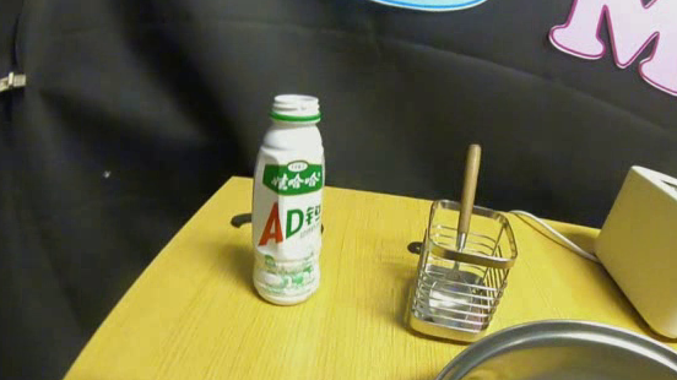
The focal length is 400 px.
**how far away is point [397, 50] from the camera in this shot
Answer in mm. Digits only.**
612

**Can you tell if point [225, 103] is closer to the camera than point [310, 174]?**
No

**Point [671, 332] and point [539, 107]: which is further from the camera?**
point [539, 107]

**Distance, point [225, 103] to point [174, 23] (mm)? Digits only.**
187

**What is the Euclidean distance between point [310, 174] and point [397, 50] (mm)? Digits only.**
411

